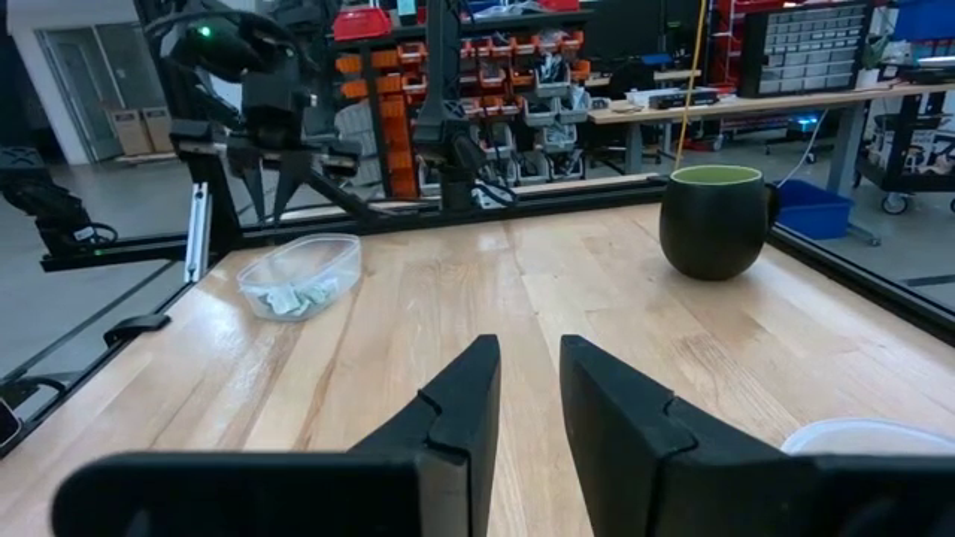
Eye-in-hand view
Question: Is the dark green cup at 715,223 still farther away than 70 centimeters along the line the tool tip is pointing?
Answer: no

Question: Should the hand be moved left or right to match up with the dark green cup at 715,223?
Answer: right

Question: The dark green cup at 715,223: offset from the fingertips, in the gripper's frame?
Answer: 21.4 centimeters to the right, 6.3 centimeters down, 35.3 centimeters forward

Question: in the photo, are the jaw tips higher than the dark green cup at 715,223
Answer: no

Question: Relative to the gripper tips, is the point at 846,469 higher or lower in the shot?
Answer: lower

